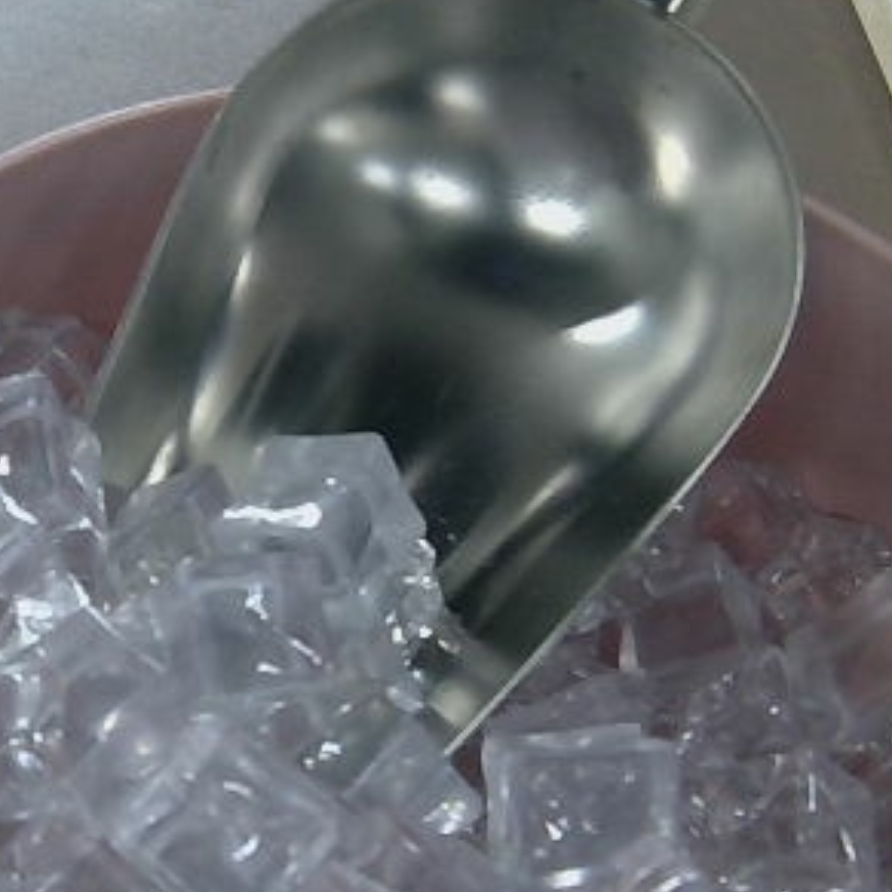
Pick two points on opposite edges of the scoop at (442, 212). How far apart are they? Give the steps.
Real size ≈ 9.8 cm
Opposite edges: (256, 71), (730, 430)
Apparent size = √((730 − 256)² + (430 − 71)²) = 595 px
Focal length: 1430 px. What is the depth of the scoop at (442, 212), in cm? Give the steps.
Distance = focal length × real size ÷ apparent size = 1430 × 9.8 ÷ 595 = 23.6 cm
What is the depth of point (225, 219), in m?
0.239
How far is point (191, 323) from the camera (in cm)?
24.1
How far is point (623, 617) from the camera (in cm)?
23.6
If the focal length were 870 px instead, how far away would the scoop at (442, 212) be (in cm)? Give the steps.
Distance = focal length × real size ÷ apparent size = 870 × 9.8 ÷ 595 = 14.3 cm
